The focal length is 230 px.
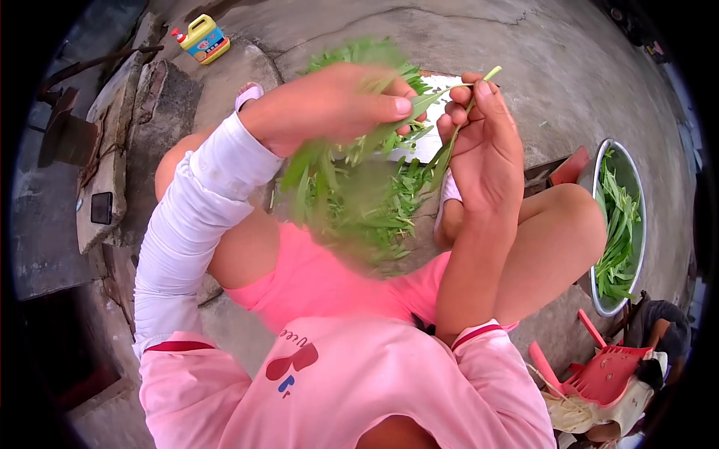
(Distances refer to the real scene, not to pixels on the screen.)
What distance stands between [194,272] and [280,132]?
15.0 centimetres

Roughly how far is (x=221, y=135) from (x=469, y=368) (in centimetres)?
31.6

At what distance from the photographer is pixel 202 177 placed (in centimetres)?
13.3

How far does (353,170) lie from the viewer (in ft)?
2.038

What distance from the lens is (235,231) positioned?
0.859 feet

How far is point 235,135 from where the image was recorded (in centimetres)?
12.6

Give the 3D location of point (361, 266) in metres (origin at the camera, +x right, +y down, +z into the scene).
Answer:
(0.002, 0.114, 0.636)

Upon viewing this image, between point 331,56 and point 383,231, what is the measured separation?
0.504 meters

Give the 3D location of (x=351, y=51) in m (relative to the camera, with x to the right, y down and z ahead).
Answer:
(-0.025, -0.456, 0.473)

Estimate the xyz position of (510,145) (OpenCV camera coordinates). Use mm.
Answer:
(113, -61, 139)

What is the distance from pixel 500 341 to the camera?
0.727 ft

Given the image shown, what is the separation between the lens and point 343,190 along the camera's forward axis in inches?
24.58

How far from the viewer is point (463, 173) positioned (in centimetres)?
19.0

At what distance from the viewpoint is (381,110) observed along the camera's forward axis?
14.6 cm

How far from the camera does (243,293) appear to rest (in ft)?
0.910

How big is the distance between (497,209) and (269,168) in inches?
7.59
